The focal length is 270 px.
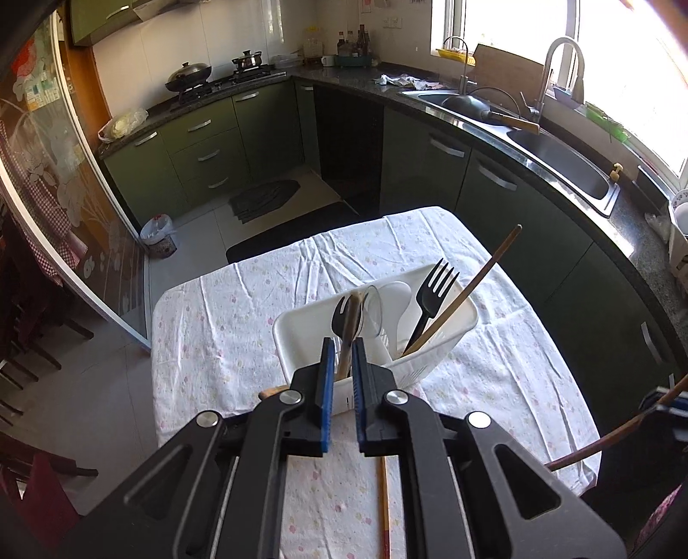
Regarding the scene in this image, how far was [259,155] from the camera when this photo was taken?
1.590 m

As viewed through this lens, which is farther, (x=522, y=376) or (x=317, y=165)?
(x=317, y=165)

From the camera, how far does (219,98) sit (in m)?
1.140

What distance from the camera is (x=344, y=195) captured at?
1504mm

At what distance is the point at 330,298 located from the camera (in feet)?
0.637

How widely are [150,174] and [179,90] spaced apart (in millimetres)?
578

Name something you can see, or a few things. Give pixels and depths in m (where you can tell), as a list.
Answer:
- sink (558, 159)
- white utensil caddy (448, 343): 0.175 m
- cloth-covered table (258, 309): 0.375 m
- stove (216, 84): 1.250 m
- brown chopstick (350, 327)

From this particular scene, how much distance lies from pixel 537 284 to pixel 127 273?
1770mm

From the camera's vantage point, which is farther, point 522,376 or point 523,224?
point 523,224

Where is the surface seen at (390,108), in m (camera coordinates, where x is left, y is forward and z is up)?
(-0.171, 0.774, 0.606)

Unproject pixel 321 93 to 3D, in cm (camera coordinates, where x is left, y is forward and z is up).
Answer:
(10.4, 110.8, 96.5)

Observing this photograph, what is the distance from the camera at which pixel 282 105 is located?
138.2cm

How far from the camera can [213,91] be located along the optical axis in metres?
1.173

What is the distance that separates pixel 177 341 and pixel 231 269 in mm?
151

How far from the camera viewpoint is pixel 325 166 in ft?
5.025

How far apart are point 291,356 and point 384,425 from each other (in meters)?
0.125

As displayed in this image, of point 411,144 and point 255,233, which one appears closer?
point 411,144

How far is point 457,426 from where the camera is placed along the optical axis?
0.223ft
